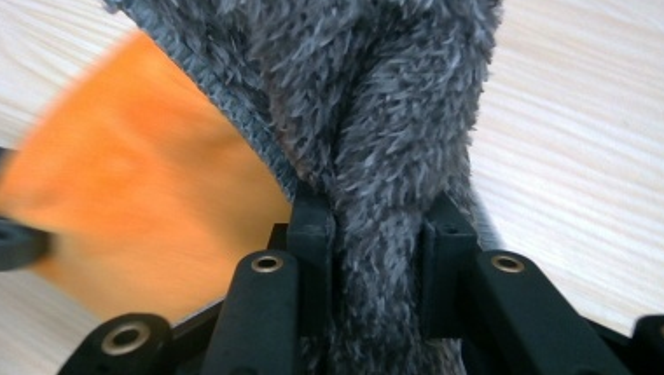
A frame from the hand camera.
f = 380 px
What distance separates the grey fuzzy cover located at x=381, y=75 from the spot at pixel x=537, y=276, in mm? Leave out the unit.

48

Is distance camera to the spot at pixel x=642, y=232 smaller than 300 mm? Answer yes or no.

Yes.

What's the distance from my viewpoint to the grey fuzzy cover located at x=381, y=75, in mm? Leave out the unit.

78

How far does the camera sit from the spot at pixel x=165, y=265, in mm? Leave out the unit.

113

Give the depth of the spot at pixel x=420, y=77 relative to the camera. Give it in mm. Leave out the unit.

76

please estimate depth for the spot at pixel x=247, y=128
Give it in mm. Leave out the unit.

85

